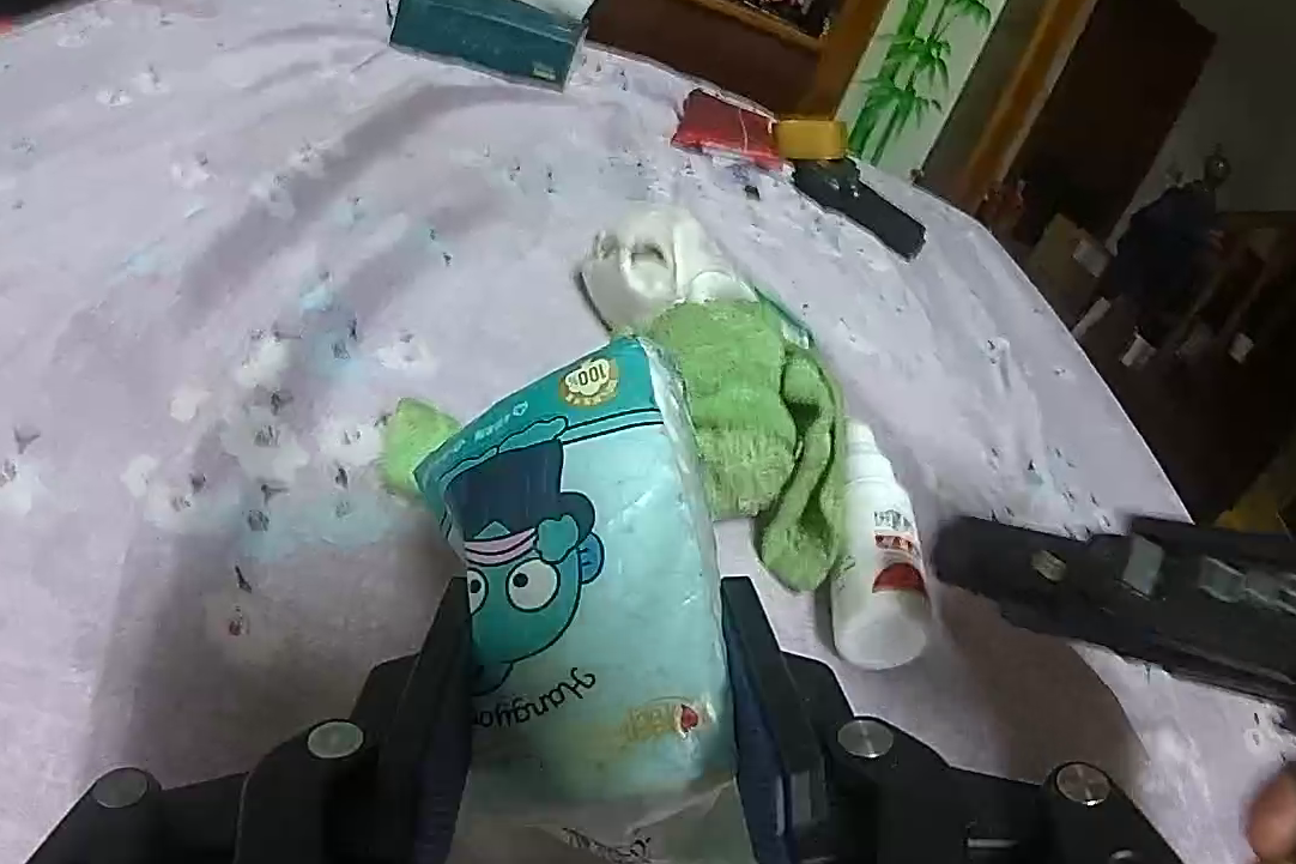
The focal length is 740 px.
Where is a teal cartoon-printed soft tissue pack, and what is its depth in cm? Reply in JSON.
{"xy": [569, 500], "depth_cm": 11.3}
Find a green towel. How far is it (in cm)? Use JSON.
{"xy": [762, 403], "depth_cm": 20.8}
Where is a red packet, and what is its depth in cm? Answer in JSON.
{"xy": [709, 121], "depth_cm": 57.3}
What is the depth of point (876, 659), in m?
0.200
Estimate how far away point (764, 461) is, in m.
0.207
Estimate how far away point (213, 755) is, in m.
0.125
